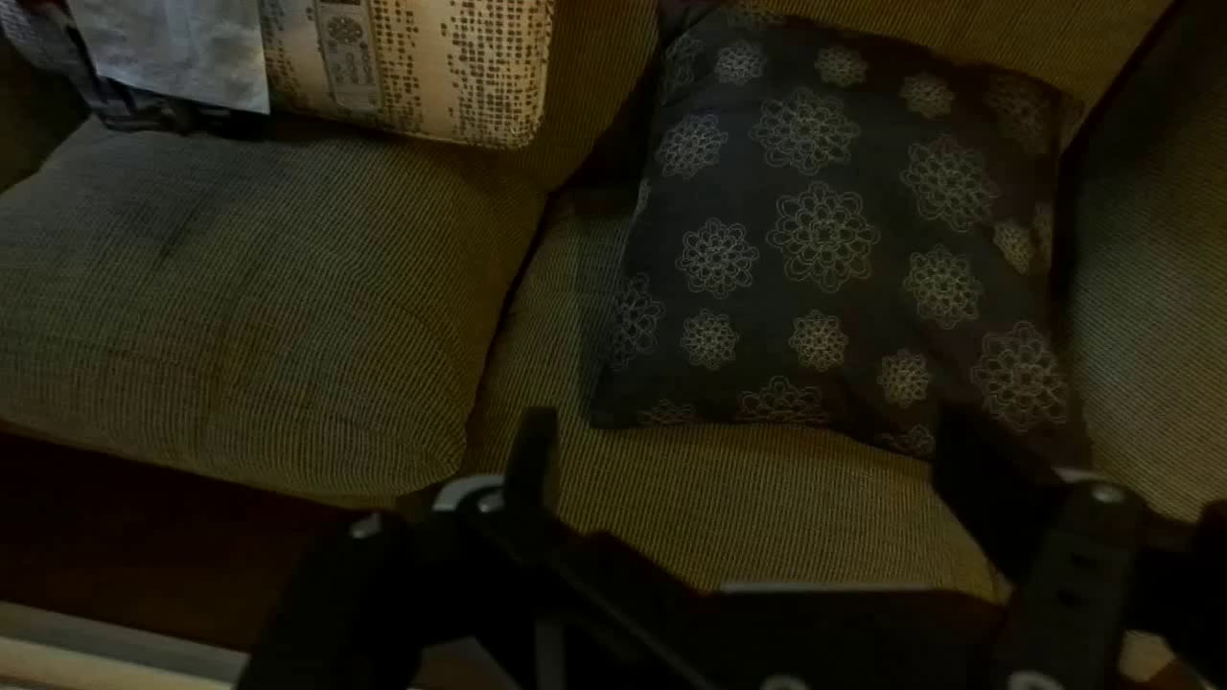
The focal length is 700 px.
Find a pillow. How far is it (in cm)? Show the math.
Location: (832, 295)
Opposite edges: (634, 211), (1050, 250)
Size in pixels = sqrt((1050 - 634)**2 + (250 - 211)**2) = 418 px
True size ~ 42.1 cm
Depth = focal length * true size / size in pixels = 700 * 42.1 / 418 = 70.5 cm
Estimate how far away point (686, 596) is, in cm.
8.8
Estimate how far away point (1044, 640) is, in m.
0.08
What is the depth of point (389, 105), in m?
0.71
